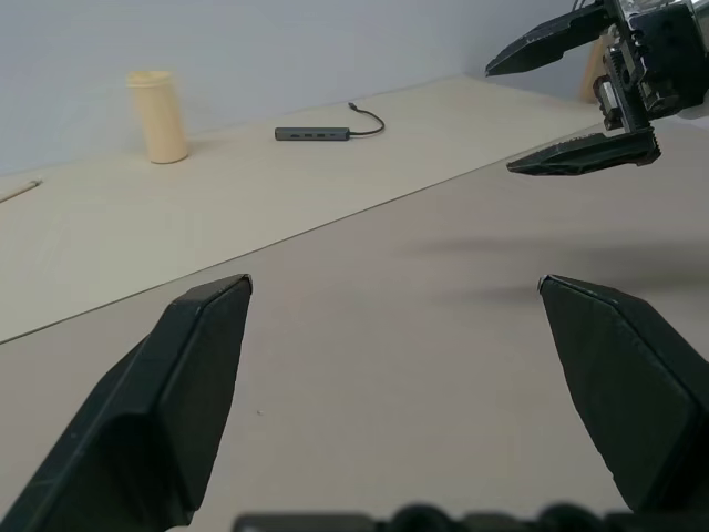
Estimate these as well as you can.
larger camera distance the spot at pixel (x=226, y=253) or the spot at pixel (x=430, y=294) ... the spot at pixel (x=226, y=253)
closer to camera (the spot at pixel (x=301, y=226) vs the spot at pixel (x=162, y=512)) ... the spot at pixel (x=162, y=512)
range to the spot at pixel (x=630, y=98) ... 9.6 in
